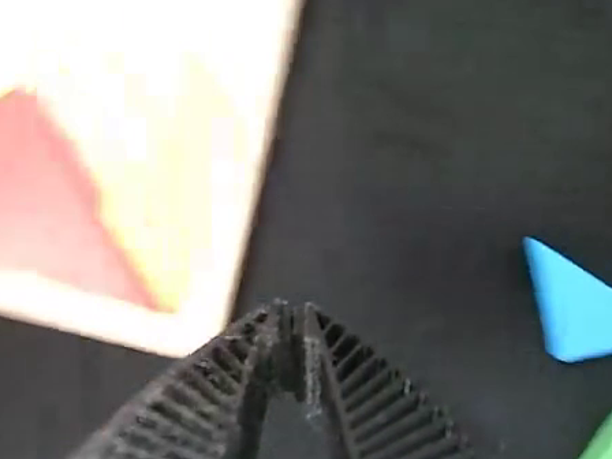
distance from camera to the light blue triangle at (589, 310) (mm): 169
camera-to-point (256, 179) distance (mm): 173
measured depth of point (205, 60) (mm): 169
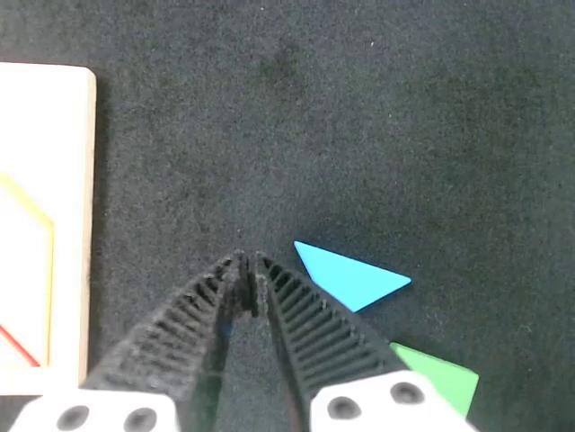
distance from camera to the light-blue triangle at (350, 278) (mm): 157
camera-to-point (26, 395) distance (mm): 154
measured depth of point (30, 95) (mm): 157
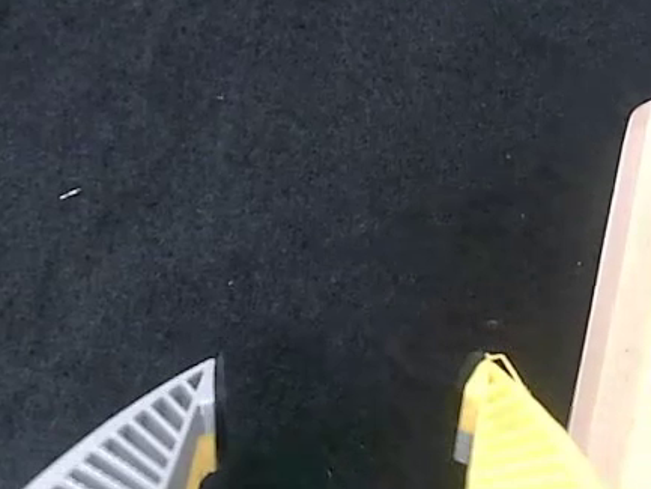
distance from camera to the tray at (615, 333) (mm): 164
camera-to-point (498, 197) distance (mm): 170
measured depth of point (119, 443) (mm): 100
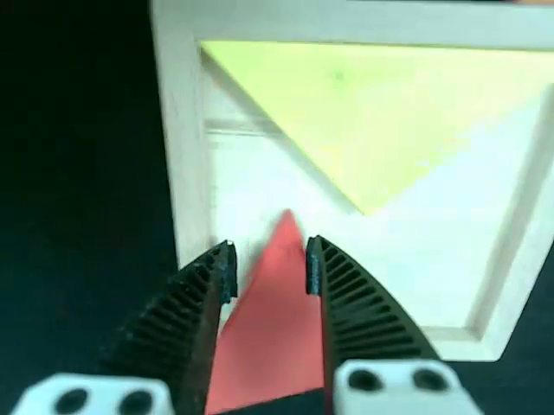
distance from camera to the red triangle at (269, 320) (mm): 154
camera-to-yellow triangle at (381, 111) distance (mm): 123
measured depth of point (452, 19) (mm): 109
